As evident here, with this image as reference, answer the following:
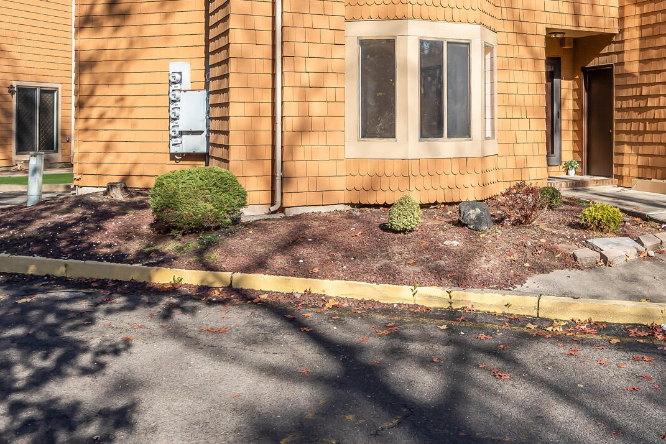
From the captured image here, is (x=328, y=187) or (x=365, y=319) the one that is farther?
(x=328, y=187)

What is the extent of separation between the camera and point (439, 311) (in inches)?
250

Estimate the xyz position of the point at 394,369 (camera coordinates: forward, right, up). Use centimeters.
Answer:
(480, 49, -103)

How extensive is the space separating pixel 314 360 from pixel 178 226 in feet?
14.0

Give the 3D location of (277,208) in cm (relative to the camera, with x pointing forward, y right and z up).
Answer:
(1013, -73, 26)

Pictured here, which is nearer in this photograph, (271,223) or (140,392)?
(140,392)

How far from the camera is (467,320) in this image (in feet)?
19.6

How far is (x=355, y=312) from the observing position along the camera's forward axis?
640cm

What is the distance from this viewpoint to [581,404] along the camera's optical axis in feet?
13.1

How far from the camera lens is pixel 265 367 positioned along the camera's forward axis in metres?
5.01

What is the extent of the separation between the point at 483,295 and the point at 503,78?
6057 mm

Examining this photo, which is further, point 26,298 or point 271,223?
point 271,223

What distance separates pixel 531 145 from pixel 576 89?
209 centimetres

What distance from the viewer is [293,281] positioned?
23.5 feet

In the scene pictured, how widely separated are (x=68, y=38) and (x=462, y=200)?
17575 millimetres

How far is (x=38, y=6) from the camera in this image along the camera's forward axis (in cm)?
2192

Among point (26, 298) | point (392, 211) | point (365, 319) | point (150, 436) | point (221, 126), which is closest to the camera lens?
point (150, 436)

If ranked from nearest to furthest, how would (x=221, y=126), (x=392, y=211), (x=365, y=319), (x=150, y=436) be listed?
(x=150, y=436) < (x=365, y=319) < (x=392, y=211) < (x=221, y=126)

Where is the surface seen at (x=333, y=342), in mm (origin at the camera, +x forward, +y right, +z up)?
(5474, 68, -942)

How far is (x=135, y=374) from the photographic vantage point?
502 centimetres

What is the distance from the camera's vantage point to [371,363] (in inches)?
195

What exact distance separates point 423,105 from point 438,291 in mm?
4188

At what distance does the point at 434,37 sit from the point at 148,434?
726 cm
